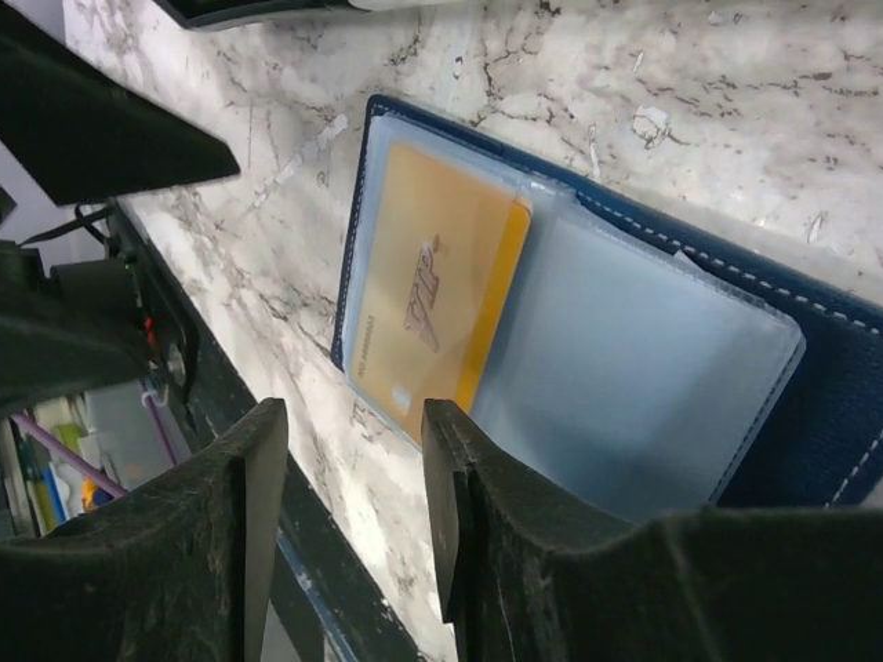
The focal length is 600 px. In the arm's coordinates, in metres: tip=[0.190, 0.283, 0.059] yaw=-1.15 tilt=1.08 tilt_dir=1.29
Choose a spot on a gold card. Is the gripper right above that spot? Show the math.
Gold card: at (450, 217)
Spot straight below the gripper: (464, 379)
Offset right in the image ~ -0.006 m
Offset up in the image ~ 0.045 m
Image right, in the arm's axes = (cos(yaw), sin(yaw)) = (cos(-1.15), sin(-1.15)) = (0.408, -0.913)
Image up, in the arm's axes = (-sin(yaw), cos(yaw)) = (0.913, 0.408)
Move = offset right * image right + offset up * image up = -0.006 * (0.408, -0.913) + 0.045 * (0.913, 0.408) = (0.039, 0.024) m
Target = tip + move = (0.190, 0.283) + (0.039, 0.024) = (0.229, 0.307) m
Length of the move = sqrt(0.039**2 + 0.024**2) = 0.046 m
Lined up (within 0.02 m)? 0.046 >= 0.02, so no
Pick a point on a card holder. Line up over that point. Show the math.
Card holder: at (876, 375)
Spot straight below the gripper: (464, 379)
Offset right in the image ~ 0.089 m
Offset up in the image ~ 0.026 m
Image right, in the arm's axes = (cos(yaw), sin(yaw)) = (cos(-1.15), sin(-1.15)) = (0.408, -0.913)
Image up, in the arm's axes = (-sin(yaw), cos(yaw)) = (0.913, 0.408)
Move = offset right * image right + offset up * image up = 0.089 * (0.408, -0.913) + 0.026 * (0.913, 0.408) = (0.060, -0.071) m
Target = tip + move = (0.190, 0.283) + (0.060, -0.071) = (0.250, 0.212) m
Length of the move = sqrt(0.060**2 + (-0.071)**2) = 0.093 m
Already lined up (within 0.02 m)? 0.093 >= 0.02, so no
